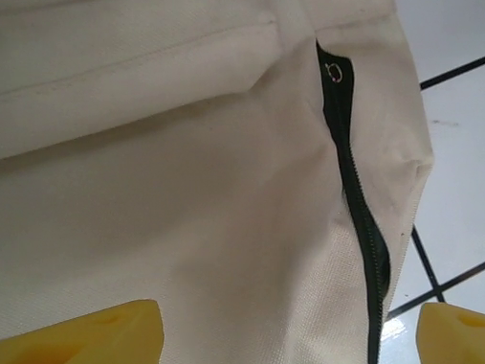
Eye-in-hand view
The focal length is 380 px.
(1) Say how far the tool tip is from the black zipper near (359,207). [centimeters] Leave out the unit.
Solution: 8.5
